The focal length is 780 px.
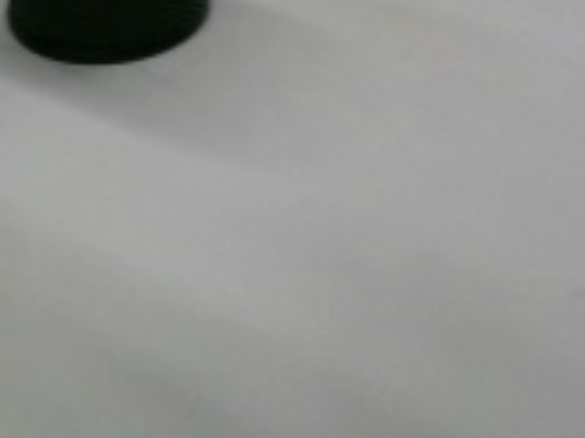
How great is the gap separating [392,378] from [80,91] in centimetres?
14.9

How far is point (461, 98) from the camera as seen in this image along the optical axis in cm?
27.9

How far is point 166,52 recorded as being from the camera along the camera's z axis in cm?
29.0

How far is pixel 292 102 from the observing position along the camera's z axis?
27.3cm

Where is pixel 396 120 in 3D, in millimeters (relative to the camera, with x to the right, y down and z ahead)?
(35, -34, 269)

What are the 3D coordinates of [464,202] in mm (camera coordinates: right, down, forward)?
(51, -5, 244)

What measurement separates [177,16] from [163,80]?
28mm

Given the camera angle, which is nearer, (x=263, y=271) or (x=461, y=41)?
(x=263, y=271)

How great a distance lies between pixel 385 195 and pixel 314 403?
7.7 cm

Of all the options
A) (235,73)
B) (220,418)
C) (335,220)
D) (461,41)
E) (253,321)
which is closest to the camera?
(220,418)

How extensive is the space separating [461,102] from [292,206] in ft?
0.263

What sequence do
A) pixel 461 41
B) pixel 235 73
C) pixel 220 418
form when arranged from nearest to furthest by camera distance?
pixel 220 418 → pixel 235 73 → pixel 461 41

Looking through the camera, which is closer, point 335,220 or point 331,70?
point 335,220

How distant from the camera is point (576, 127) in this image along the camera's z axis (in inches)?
10.72

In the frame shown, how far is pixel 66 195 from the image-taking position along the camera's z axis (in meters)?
0.235

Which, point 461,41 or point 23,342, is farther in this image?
point 461,41

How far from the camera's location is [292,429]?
0.615 feet

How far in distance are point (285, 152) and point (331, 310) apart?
0.208 ft

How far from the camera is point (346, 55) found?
0.967 ft

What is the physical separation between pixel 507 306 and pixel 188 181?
0.099 metres

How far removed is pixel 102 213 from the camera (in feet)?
0.755

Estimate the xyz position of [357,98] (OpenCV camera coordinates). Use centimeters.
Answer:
(2.2, -4.3, 27.6)

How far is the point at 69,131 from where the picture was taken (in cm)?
25.5
